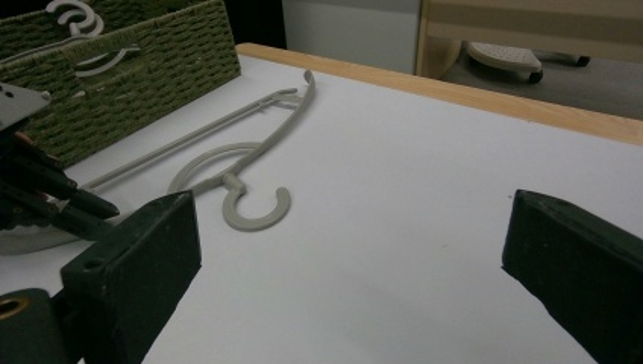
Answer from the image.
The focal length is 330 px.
From the lens, the spot at pixel 504,143 is about 352 mm away.
From the lens, the spot at pixel 607,158 is about 322 mm away.
From the lens, the spot at pixel 420,194 is about 307 mm away.
From the lens, the spot at pixel 143,304 is about 66 mm away.
From the lens, the spot at pixel 545,38 is about 1151 mm away.
